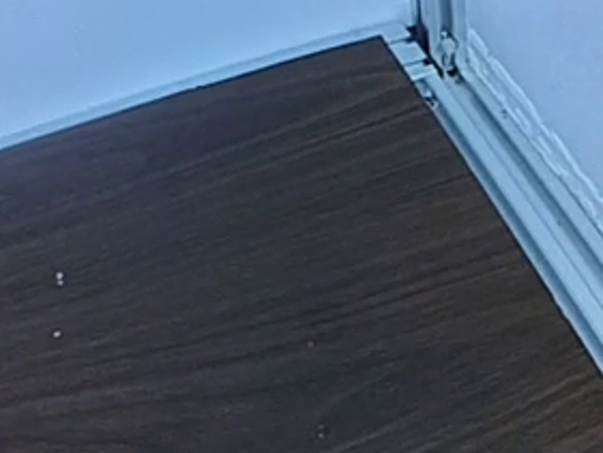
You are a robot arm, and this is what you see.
camera-to-pixel (310,226) distance: 35.8 centimeters
farther item, pixel (316,93) vs pixel (131,256): pixel (316,93)
pixel (599,192) distance to camera: 36.0 centimeters
pixel (74,22) distance from lens: 43.8 centimeters
pixel (331,166) distance from lens: 38.4 centimeters
d(pixel (247,35), pixel (310,226)): 17.8 centimeters
